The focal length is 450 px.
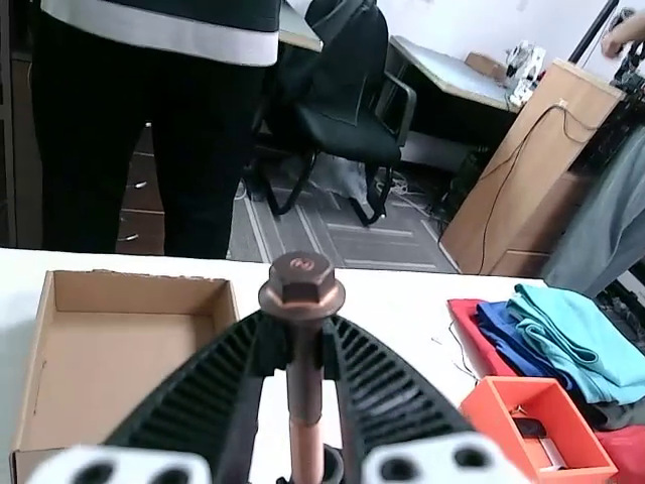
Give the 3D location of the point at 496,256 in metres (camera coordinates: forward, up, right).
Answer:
(1.794, -0.061, 0.682)

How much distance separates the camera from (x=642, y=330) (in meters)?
2.093

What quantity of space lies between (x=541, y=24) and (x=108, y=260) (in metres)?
2.324

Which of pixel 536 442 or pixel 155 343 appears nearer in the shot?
pixel 155 343

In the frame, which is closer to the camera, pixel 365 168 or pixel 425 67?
pixel 425 67

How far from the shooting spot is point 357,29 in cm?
170.1

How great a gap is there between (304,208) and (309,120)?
1.223ft

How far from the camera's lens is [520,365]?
0.520 meters

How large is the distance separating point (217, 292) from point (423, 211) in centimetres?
185.9

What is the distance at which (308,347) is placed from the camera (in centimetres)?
12.9

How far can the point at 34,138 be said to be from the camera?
3.292ft

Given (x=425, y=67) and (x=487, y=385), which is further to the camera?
(x=425, y=67)

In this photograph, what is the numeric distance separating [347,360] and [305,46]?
1.431 m

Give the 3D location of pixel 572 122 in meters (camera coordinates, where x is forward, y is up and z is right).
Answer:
(1.564, 0.405, 0.856)

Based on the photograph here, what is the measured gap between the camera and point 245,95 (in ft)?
2.769

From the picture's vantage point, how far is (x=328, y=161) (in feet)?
7.065

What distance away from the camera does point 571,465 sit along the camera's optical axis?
1.514 feet

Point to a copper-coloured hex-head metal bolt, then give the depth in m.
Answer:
(302, 388), 0.141 m
